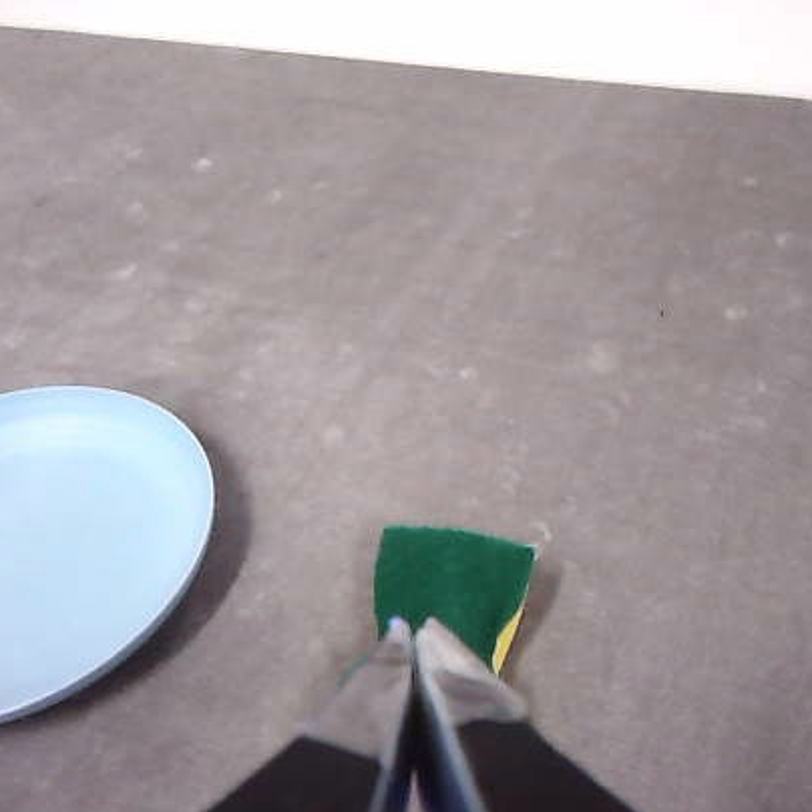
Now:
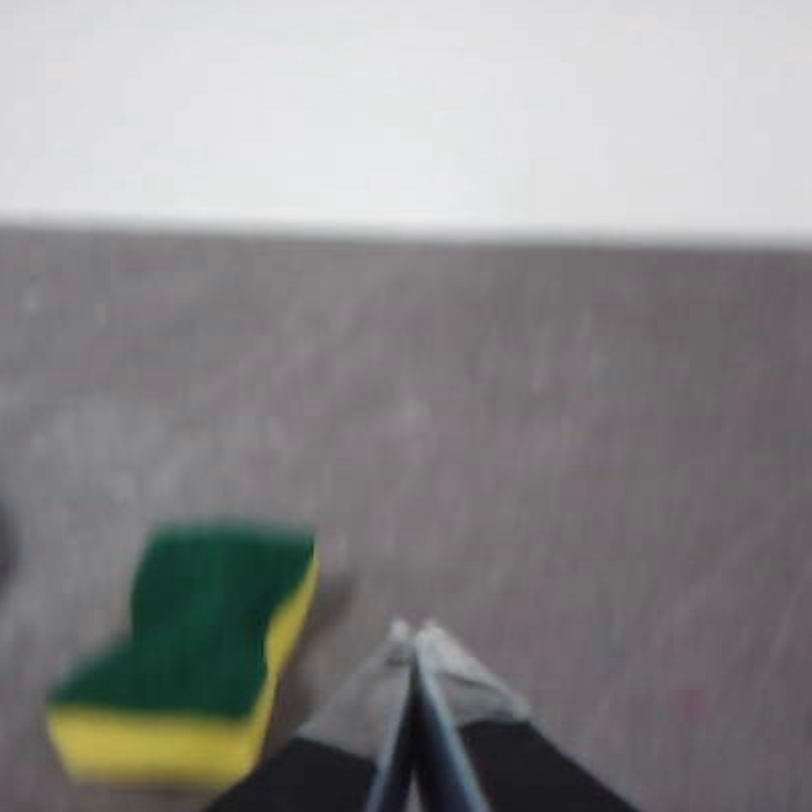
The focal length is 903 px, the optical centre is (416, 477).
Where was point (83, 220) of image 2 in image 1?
[233, 37]
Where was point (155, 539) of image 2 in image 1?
[390, 546]
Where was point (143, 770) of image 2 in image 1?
hidden
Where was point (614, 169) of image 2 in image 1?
out of view
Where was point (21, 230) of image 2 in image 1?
[171, 51]
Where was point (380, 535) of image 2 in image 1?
[580, 519]
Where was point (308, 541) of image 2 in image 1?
[528, 559]
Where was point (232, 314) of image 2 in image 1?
[407, 199]
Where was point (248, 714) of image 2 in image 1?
hidden
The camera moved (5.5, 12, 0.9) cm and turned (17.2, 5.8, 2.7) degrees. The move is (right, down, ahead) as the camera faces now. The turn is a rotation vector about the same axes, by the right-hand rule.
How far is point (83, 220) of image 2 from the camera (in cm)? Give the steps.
In image 1: (233, 37)
Lens distortion: small
With the camera's turn undone = (233, 37) rotated by (-17.2, -5.8, -2.7) degrees = (143, 341)
Shift in y = 341 - 220 = 121 px
Pixels from centre = 341 - 477 = -136 px
Depth = (focal length * move down - pixels from centre * move ahead) / shift = (903 * 12 - (-136) * 0.9) / 121 = (10836 - (-122.4)) / 121 = 10958.4 / 121 = 90.6 cm
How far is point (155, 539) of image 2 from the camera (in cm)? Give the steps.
In image 1: (390, 546)
Lens distortion: small
With the camera's turn undone = (390, 546) rotated by (-17.2, -5.8, -2.7) degrees = (302, 840)
Shift in y = 840 - 539 = 301 px
Pixels from centre = 840 - 477 = 363 px
Depth = (focal length * move down - pixels from centre * move ahead) / shift = (903 * 12 - 363 * 0.9) / 301 = (10836 - 326.7) / 301 = 10509.3 / 301 = 34.9 cm
